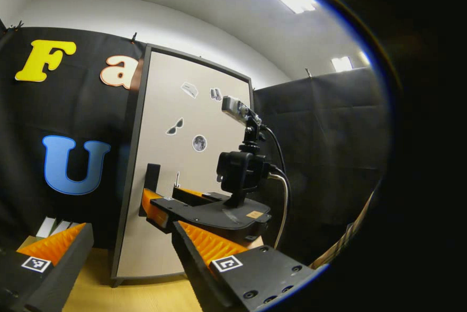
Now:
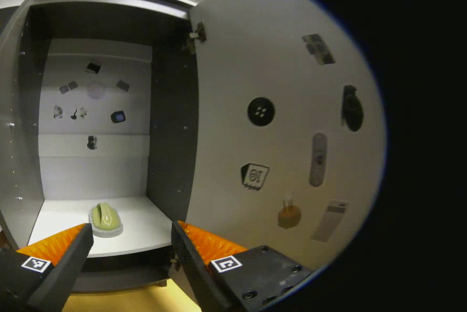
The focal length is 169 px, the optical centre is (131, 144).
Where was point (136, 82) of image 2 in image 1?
hidden
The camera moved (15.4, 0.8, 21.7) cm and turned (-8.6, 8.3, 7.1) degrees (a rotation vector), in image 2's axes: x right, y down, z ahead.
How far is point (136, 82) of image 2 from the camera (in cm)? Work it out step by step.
Match in image 1: hidden, so can't triangulate
Depth by eye ≈ 53.2 cm
